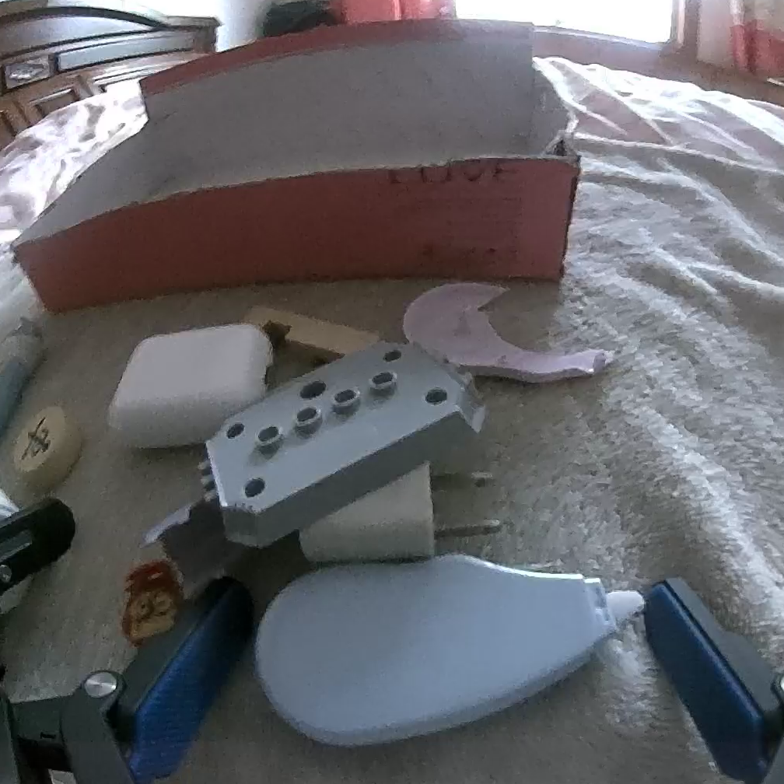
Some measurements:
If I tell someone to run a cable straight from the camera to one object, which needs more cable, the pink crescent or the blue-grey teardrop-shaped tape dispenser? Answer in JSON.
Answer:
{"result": "the pink crescent"}
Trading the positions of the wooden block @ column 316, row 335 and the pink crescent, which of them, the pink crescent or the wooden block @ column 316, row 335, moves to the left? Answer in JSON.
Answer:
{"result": "the pink crescent"}
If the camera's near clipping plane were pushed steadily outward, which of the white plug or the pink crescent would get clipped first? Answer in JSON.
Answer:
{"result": "the white plug"}
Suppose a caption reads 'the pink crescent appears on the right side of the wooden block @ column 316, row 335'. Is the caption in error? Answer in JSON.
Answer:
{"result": "no"}
